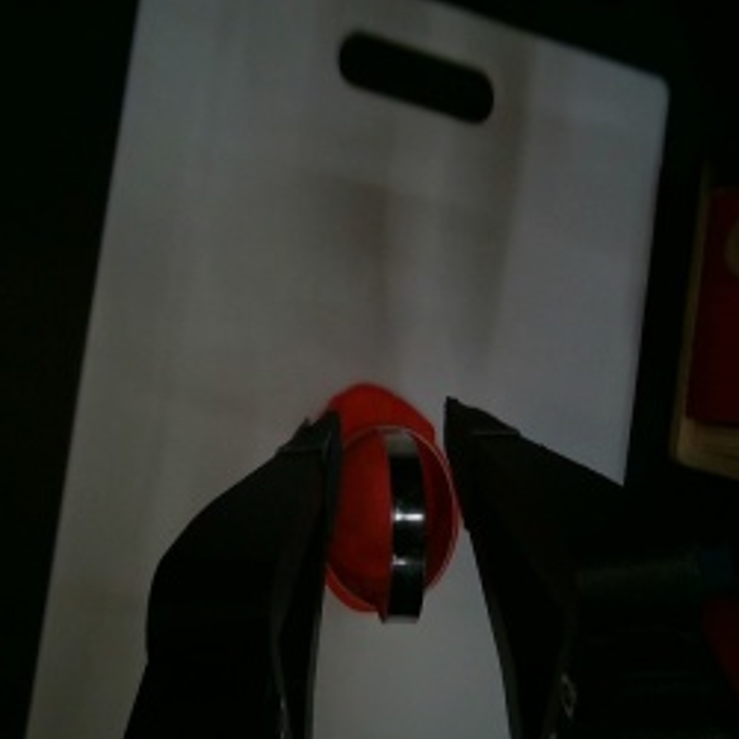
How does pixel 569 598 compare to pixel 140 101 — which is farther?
pixel 140 101

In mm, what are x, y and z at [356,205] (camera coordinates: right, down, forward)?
(-7, -62, 233)

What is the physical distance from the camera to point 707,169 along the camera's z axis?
25.6 centimetres

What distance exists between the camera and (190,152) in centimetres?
22.4

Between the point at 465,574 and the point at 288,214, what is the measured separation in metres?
0.16

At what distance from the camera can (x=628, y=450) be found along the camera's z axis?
248mm

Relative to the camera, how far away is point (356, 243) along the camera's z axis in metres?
0.23

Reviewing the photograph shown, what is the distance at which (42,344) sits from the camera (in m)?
0.21

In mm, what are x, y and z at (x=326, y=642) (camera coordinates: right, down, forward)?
(-21, 102, 228)

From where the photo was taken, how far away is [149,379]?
0.22 m

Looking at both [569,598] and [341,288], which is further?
[341,288]

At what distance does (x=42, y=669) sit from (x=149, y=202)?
0.17 meters

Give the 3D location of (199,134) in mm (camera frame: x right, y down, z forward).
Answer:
(-83, -86, 225)

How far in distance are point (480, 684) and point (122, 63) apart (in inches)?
11.47

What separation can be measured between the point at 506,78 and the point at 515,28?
2.1 cm

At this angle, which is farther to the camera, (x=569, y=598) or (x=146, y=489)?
(x=146, y=489)

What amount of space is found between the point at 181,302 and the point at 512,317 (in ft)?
0.55

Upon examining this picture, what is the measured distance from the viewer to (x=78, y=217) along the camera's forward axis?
21.8cm

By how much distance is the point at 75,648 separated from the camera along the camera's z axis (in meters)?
0.21

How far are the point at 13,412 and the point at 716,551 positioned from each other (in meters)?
0.36

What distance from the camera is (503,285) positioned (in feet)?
0.79
